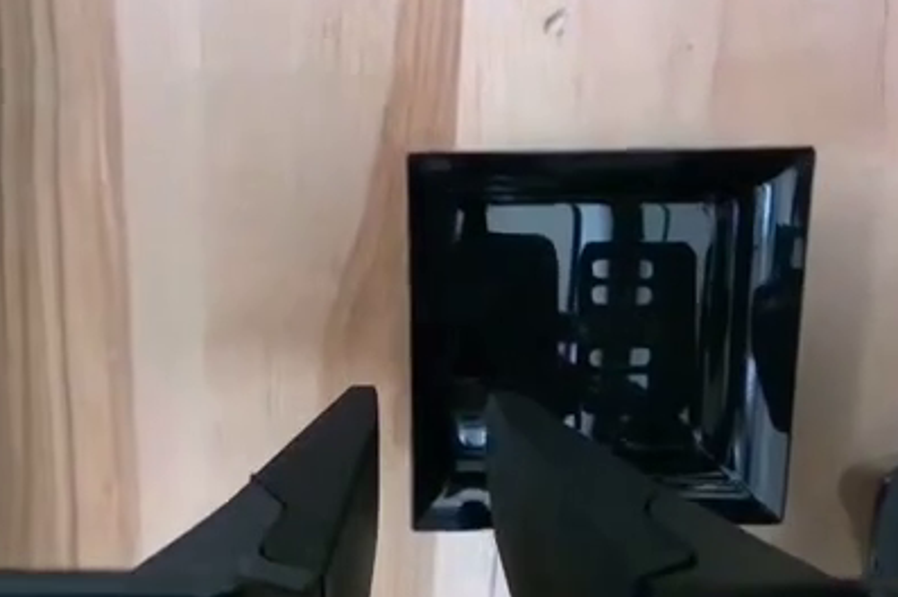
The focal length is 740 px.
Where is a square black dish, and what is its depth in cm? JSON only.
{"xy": [607, 263], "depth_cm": 11.7}
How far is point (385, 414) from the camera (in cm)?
13.5
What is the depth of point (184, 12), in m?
0.12
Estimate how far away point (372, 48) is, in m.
0.12
